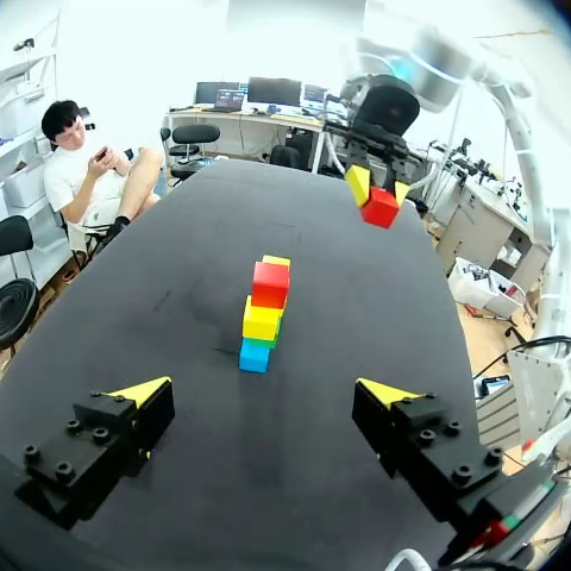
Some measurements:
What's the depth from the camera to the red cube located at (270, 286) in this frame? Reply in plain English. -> From the lens, the red cube located at (270, 286) is about 0.211 metres away.
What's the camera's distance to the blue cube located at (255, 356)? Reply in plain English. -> The blue cube located at (255, 356) appears at a camera distance of 0.260 metres.
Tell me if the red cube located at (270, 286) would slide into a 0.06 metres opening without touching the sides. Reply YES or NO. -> YES
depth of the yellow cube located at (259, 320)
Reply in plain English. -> The distance between the lens and the yellow cube located at (259, 320) is 0.220 metres.
